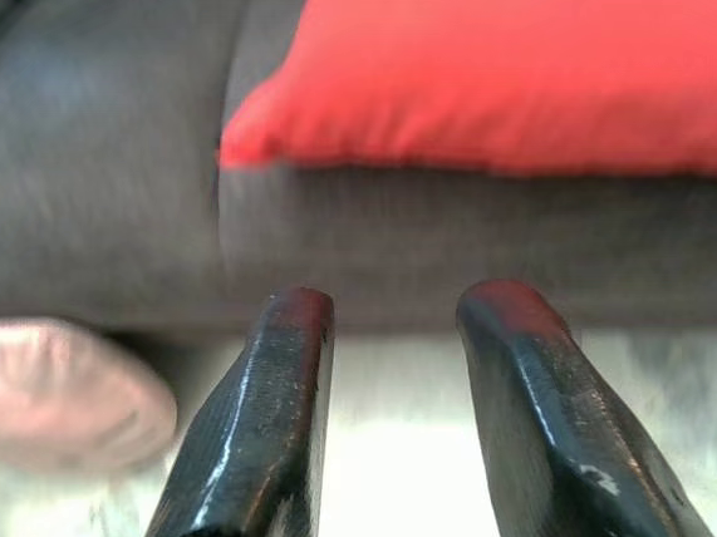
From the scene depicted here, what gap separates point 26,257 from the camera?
0.549 meters

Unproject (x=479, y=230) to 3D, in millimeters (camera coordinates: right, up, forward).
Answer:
(95, 30, 403)

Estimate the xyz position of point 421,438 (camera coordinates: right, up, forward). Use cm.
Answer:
(8.9, -24.1, 71.6)

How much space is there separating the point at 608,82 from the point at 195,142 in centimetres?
36.7

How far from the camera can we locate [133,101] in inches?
20.70

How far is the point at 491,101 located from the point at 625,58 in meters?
0.071

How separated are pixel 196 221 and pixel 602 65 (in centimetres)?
35.9

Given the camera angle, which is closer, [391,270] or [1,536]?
[391,270]

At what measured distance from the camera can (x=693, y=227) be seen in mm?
362

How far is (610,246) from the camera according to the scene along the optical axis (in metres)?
0.389

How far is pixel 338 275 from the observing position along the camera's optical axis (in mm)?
469

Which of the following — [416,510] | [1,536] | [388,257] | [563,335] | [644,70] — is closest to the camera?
[563,335]

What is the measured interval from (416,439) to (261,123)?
52.3 cm

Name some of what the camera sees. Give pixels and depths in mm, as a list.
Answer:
- red pillow (497, 72): 286 mm

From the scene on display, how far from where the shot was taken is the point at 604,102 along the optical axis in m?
0.276

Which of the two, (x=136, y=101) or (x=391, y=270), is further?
(x=136, y=101)

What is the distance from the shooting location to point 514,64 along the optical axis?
0.925 feet

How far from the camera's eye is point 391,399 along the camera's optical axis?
757 mm
